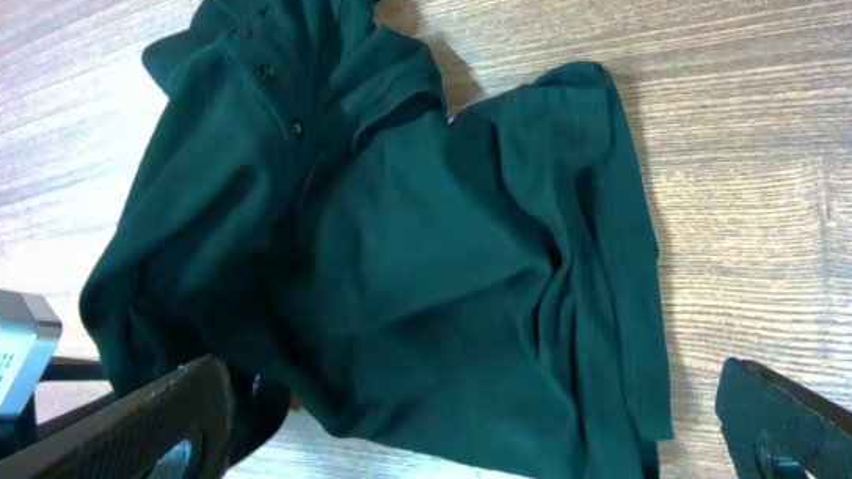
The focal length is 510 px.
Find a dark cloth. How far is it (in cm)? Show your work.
Location: (399, 253)
Endpoints: (154, 135), (651, 235)
Size in pixels = √((651 - 154)² + (235 - 135)²) = 507 px
Actual size ≈ 28.2 cm
Depth = focal length × actual size / size in pixels = 510 × 28.2 / 507 = 28.4 cm
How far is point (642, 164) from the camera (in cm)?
26.1
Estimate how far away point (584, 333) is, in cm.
25.4
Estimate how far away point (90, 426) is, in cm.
6.5
